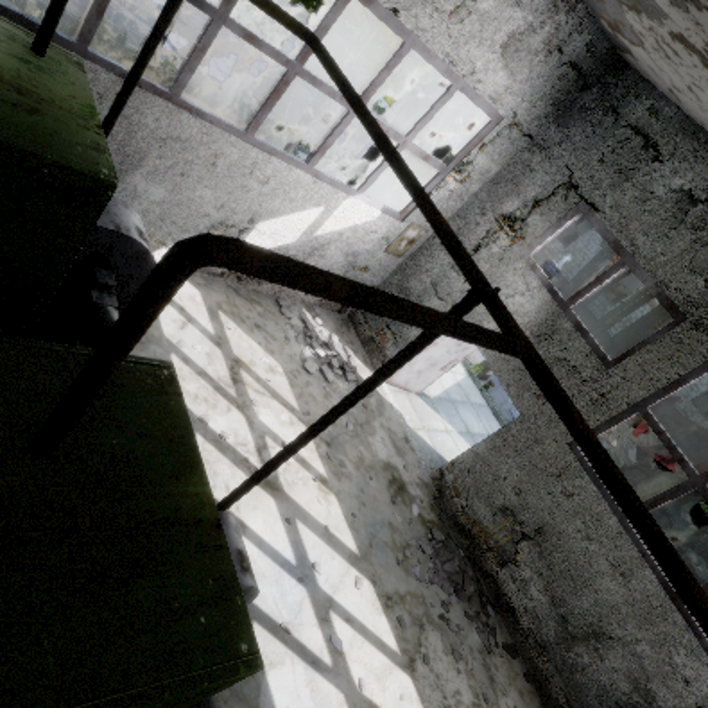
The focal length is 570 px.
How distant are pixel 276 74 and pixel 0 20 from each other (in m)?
19.9

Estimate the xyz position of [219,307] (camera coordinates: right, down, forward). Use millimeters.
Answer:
(-2466, -826, 10101)

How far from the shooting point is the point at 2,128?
4136mm

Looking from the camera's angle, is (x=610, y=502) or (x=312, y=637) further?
(x=610, y=502)

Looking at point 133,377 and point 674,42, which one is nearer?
point 133,377

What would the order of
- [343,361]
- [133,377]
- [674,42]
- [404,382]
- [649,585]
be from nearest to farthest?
[133,377], [674,42], [649,585], [343,361], [404,382]

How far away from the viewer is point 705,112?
28.1 feet

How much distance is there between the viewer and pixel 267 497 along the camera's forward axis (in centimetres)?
802

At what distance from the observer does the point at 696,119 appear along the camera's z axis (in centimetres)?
948

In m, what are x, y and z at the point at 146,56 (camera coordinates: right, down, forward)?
(-2.11, -2.97, 5.62)

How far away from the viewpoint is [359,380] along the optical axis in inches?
469

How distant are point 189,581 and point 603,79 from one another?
10.9 meters

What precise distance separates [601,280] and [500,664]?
6480 mm

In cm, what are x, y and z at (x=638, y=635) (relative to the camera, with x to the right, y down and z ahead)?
(415, 420, 899)

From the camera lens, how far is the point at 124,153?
7.81 m

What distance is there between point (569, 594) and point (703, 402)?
27226mm

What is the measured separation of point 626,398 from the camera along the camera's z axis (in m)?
9.61

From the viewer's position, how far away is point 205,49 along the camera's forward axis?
23.8 feet

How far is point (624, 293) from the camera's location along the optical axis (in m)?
36.1

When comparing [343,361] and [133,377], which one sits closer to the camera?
[133,377]

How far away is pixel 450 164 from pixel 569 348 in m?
3.93

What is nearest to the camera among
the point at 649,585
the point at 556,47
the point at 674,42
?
the point at 674,42

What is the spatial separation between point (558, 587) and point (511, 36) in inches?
341
